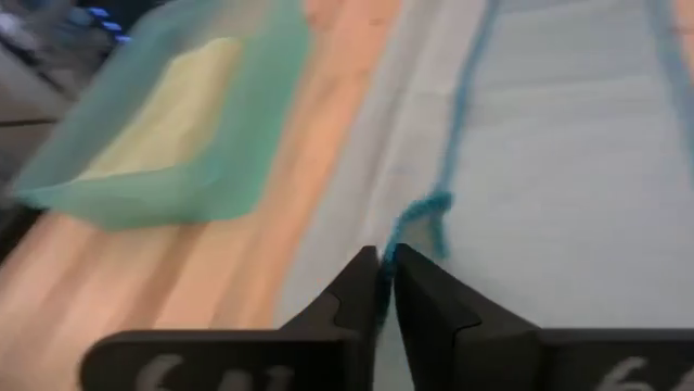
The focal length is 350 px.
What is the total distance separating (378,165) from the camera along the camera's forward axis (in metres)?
0.239

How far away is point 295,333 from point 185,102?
325 mm

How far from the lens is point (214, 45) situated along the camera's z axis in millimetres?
334

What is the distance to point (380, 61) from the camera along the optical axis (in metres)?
0.305

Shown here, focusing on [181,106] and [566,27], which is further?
[181,106]

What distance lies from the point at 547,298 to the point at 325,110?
8.29 inches

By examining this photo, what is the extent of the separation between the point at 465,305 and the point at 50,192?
30.2cm

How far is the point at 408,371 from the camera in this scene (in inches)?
6.33

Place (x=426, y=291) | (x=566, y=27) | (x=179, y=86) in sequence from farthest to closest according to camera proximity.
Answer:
(x=179, y=86), (x=566, y=27), (x=426, y=291)

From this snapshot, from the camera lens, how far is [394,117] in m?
0.260

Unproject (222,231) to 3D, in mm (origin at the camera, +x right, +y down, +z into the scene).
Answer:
(-93, 24, 255)

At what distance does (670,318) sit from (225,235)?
247 millimetres

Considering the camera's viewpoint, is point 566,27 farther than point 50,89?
No

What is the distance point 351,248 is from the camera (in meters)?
0.210

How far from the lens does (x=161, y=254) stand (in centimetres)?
26.4

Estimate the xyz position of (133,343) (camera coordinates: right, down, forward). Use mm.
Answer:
(-22, 15, 35)

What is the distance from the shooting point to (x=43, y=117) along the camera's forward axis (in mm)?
2716
